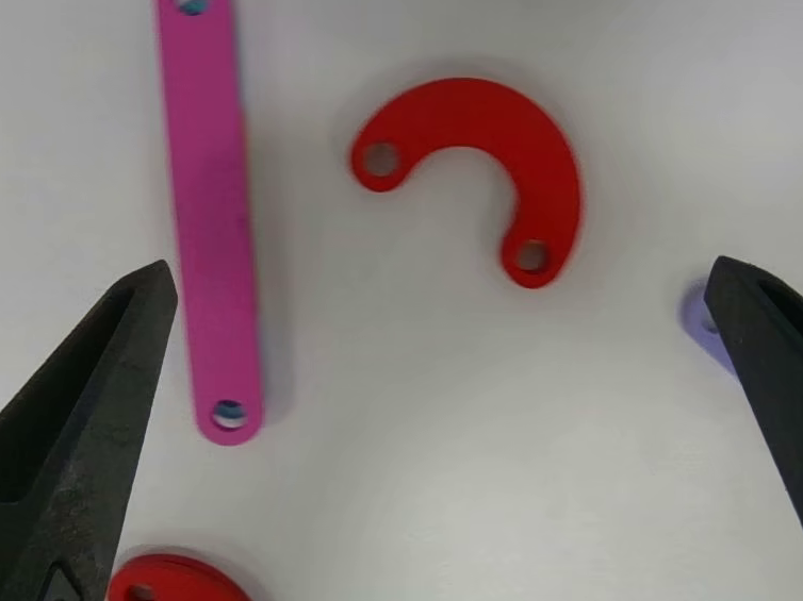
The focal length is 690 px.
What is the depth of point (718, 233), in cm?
20.0
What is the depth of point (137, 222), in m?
0.198
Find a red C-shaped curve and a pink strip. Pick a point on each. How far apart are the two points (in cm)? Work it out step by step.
Red C-shaped curve: at (460, 110), depth: about 18.6 cm
Pink strip: at (205, 126), depth: about 18.6 cm
Gap across the image: about 6.9 cm
Depth gap = 18.6 - 18.6 = 0.0 cm
Total distance = sqrt(gap across the image^2 + depth gap^2) = sqrt(6.9^2 + 0.0^2) = 6.9 cm
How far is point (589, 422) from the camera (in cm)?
20.7
